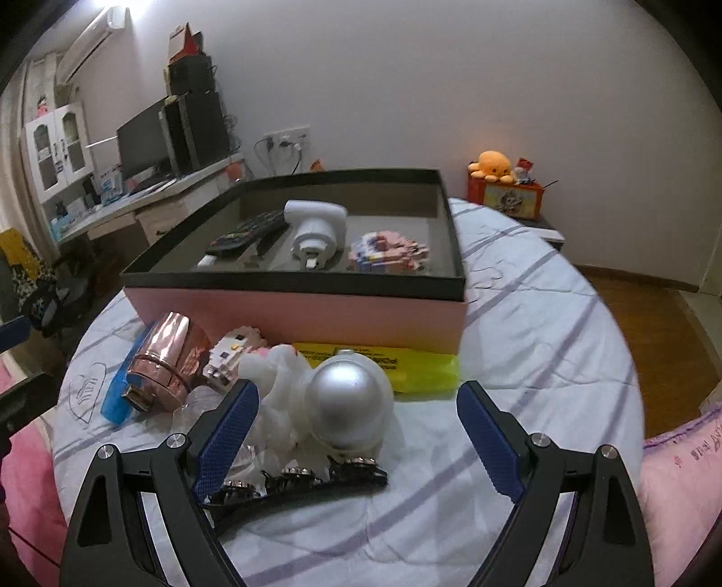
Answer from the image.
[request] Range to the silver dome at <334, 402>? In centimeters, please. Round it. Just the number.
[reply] 11
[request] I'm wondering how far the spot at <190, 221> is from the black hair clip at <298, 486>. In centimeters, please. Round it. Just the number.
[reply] 29
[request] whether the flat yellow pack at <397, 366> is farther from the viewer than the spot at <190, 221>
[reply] no
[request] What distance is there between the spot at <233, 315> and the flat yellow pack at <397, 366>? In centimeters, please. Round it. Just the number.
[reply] 11
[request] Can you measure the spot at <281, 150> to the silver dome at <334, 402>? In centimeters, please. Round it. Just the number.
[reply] 136
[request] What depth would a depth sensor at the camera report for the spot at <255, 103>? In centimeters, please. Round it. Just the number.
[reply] 100
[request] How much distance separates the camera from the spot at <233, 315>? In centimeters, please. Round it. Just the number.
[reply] 17
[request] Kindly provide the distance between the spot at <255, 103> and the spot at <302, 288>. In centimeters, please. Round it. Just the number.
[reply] 137
